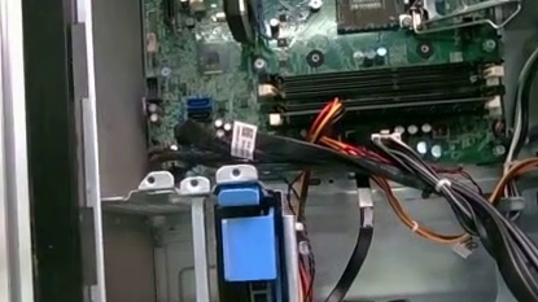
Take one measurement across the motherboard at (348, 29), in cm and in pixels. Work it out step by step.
True size ~ 24.4 cm
Opposite edges: (144, 29), (498, 29)
Apparent size = 498 - 144 = 354 px
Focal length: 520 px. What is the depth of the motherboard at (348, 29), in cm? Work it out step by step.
Distance from the camera = focal length * true size / apparent size = 520 * 24.4 / 354 = 35.8 cm
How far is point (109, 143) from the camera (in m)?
0.283
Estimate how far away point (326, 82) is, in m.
0.350
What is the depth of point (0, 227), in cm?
38.4
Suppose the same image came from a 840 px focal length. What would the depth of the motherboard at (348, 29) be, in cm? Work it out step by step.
Distance from the camera = focal length * true size / apparent size = 840 * 24.4 / 354 = 57.9 cm
